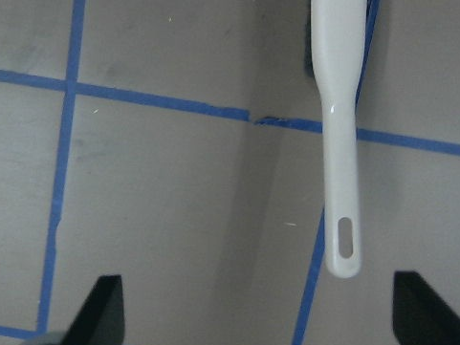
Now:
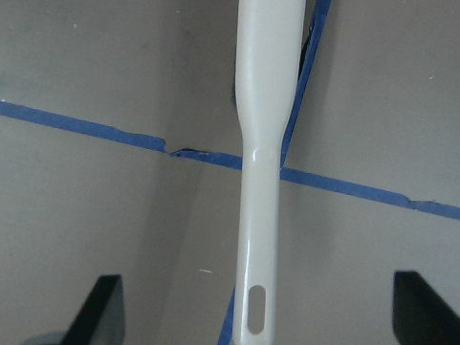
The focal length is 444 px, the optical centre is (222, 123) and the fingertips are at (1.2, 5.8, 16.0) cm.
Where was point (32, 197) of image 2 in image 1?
[141, 168]
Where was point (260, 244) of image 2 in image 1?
[344, 184]
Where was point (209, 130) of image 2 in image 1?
[287, 99]
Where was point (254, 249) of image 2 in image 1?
[340, 188]
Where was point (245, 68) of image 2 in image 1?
[319, 36]
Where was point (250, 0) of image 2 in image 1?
out of view
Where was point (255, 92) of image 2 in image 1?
[329, 55]
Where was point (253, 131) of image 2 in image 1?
[330, 89]
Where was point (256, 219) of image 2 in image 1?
[341, 160]
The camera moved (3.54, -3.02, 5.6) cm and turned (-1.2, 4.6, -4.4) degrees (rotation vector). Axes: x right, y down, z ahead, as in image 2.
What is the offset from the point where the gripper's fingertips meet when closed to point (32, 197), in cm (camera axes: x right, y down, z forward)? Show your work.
In image 1: (141, 168)
Lens distortion: small
Without the rotation = (141, 168) rotated by (1.2, -4.6, 4.4) degrees = (101, 152)
Disparity in x = 101 - 32 = 69 px
Pixels from centre = 101 - 222 = -121 px
Depth = (focal length * move right - pixels from centre * move ahead) / disparity = (444 * 3.54 - (-121) * 5.6) / 69 = (1571.76 - (-677.6)) / 69 = 2249.36 / 69 = 32.6 cm
Right of the camera = (x - centre x) * depth / focal length = (32 - 222) * 32.6 / 444 = -14.0 cm
Down from the camera = (y - centre y) * depth / focal length = (197 - 123) * 32.6 / 444 = 5.4 cm
Offset = (right, down, depth) - fingertips = (-14.0, 5.4, 32.6) - (1.2, 5.8, 16.0) = (-15.2, -0.4, 16.6) cm
Between the fingers? no
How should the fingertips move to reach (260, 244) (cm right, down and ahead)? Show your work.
In image 1: (344, 184)
Lens distortion: small
Without the rotation = (344, 184) rotated by (1.2, -4.6, 4.4) degrees = (302, 181)
Disparity in y = 181 - 244 = -63 px
Pixels from centre = 181 - 123 = 58 px
Depth = (focal length * move down - pixels from centre * move ahead) / disparity = (444 * (-3.02) - 58 * 5.6) / (-63) = (-1340.88 - 324.8) / (-63) = -1665.68 / (-63) = 26.4 cm
Right of the camera = (x - centre x) * depth / focal length = (260 - 222) * 26.4 / 444 = 2.3 cm
Down from the camera = (y - centre y) * depth / focal length = (244 - 123) * 26.4 / 444 = 7.2 cm
Offset = (right, down, depth) - fingertips = (2.3, 7.2, 26.4) - (1.2, 5.8, 16.0) = (1.1, 1.4, 10.4) cm
Between the fingers? no
